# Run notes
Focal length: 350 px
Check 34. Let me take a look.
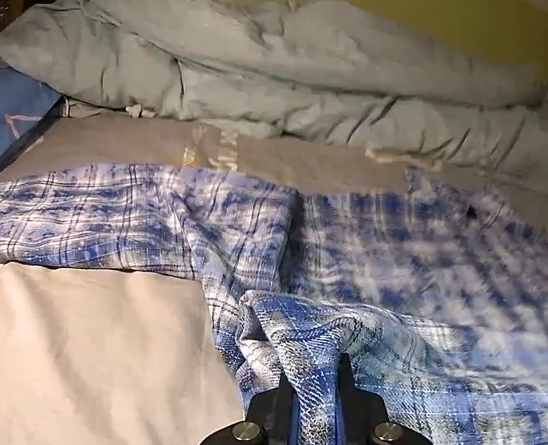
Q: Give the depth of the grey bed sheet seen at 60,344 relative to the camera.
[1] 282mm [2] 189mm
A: 2
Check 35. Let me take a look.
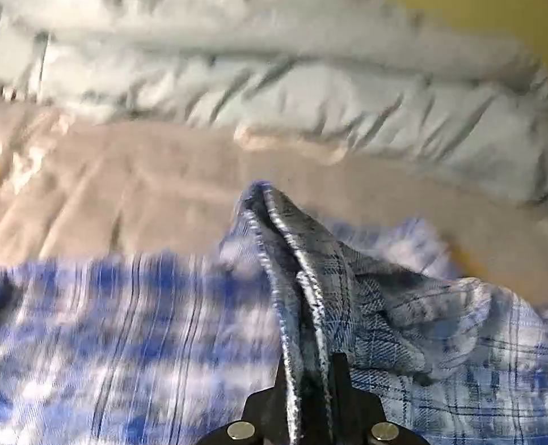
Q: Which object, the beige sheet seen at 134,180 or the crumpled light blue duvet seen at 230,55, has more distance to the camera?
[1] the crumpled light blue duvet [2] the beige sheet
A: 1
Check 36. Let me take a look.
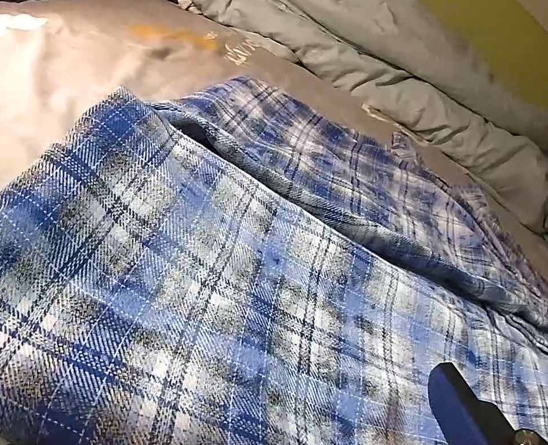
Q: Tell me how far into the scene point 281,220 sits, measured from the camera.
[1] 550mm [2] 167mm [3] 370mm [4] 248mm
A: 2
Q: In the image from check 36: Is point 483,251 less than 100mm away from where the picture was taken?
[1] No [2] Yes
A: 1
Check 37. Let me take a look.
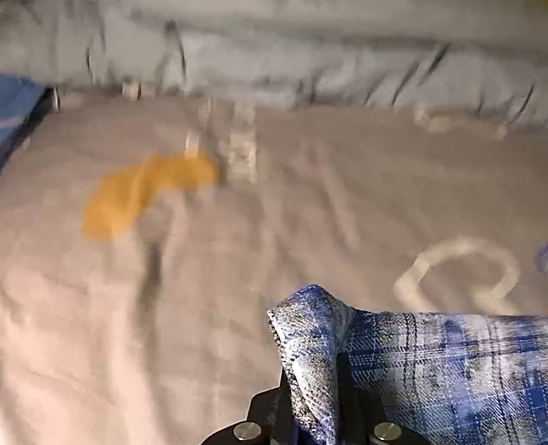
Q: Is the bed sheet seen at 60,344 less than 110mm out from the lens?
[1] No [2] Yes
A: 1
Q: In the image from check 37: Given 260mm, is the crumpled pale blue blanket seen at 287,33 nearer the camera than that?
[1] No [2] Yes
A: 1
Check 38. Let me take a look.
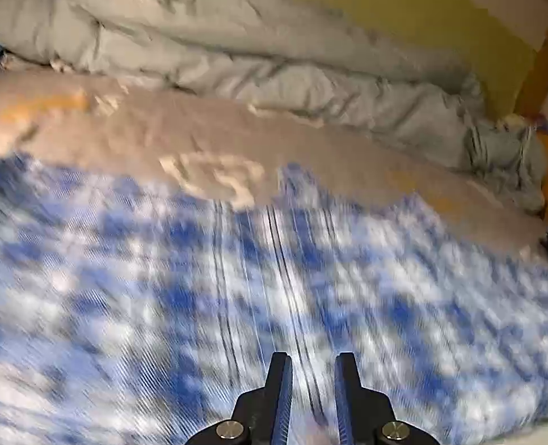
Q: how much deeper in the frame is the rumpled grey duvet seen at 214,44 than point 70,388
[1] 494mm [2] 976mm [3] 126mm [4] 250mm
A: 1
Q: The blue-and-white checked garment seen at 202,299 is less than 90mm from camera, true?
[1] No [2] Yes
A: 1
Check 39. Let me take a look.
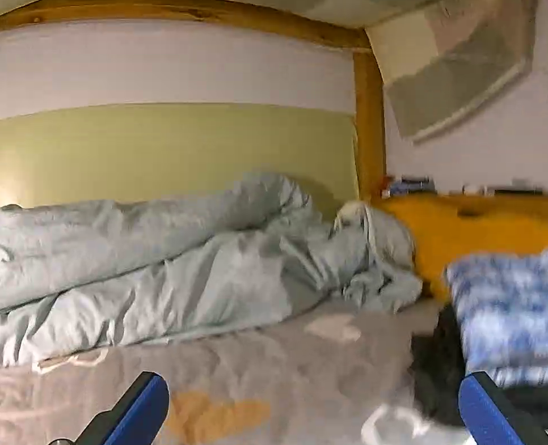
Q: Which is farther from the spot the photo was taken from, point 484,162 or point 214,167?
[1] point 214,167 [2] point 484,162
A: 1
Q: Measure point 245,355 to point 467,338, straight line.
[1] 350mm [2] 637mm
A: 1
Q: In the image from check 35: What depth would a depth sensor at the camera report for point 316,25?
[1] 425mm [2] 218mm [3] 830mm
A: 1
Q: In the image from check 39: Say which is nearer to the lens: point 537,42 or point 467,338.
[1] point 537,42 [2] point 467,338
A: 2
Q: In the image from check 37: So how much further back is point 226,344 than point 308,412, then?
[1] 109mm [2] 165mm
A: 1
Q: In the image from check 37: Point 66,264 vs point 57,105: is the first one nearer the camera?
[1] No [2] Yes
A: 2
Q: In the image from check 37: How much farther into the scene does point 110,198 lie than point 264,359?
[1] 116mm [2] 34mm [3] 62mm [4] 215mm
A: 1
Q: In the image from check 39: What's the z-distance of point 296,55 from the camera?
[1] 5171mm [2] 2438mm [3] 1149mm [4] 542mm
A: 3
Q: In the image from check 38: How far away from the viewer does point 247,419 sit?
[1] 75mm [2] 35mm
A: 1
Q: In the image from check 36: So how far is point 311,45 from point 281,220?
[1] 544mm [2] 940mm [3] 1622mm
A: 1
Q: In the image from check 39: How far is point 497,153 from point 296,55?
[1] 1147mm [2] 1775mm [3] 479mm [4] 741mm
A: 4
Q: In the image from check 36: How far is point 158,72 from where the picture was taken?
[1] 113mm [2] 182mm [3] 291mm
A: 3
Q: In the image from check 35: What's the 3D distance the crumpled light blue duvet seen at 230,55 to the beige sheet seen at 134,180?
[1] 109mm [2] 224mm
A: 2
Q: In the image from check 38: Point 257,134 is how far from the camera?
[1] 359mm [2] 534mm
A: 2
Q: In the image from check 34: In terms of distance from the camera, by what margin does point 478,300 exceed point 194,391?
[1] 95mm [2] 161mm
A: 1
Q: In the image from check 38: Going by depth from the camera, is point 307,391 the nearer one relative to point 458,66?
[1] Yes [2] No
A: 1
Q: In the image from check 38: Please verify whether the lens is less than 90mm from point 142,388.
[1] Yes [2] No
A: 2
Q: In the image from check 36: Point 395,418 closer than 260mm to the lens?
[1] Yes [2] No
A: 1
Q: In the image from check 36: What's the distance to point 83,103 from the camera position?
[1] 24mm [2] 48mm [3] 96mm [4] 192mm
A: 4
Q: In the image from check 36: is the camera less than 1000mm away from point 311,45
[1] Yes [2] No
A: 1
